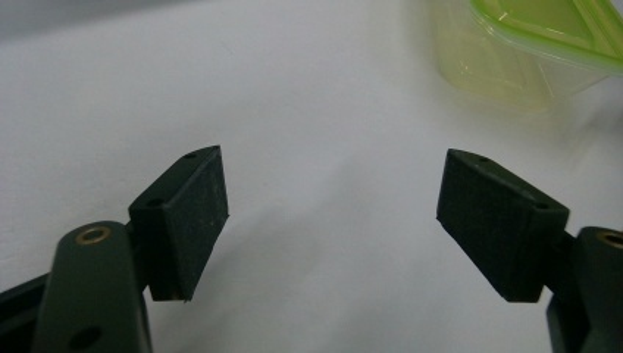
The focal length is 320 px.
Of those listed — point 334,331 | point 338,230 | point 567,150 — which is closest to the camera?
point 334,331

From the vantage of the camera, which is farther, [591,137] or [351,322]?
[591,137]

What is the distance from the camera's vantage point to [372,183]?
0.507ft

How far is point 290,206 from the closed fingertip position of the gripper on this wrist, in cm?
3.7

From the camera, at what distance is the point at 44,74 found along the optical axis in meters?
0.143

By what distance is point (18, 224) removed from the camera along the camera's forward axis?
109mm

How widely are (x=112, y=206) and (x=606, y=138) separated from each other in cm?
30.3

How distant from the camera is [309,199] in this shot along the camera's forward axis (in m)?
0.141

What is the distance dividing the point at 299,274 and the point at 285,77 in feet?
0.358

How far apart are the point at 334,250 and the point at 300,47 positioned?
0.418ft

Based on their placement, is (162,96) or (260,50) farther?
(260,50)

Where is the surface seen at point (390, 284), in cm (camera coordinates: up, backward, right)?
(-4.4, -13.0, 3.2)

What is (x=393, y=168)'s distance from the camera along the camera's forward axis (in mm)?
162

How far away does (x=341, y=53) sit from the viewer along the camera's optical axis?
0.660 feet

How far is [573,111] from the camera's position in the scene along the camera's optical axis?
0.231 metres

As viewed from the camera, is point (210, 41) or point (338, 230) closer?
point (338, 230)

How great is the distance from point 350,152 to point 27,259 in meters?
0.133

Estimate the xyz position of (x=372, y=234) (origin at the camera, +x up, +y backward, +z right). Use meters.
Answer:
(-0.025, -0.140, 0.027)

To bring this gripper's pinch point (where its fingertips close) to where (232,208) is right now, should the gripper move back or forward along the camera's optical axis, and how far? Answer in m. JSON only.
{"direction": "forward", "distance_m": 0.023}

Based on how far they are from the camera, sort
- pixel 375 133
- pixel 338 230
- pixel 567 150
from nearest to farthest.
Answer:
pixel 338 230 → pixel 375 133 → pixel 567 150

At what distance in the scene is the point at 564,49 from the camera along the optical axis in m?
0.167

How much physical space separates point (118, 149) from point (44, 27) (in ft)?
0.279

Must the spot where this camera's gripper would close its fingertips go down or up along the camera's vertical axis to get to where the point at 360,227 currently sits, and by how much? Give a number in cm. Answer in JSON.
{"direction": "down", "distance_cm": 2.7}

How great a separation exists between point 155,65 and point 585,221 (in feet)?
0.808

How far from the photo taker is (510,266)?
0.250 feet

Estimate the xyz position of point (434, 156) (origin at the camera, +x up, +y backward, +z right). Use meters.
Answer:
(0.011, -0.174, 0.067)

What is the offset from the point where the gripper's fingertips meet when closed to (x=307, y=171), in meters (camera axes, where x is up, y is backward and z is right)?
(-0.002, -0.041, -0.007)
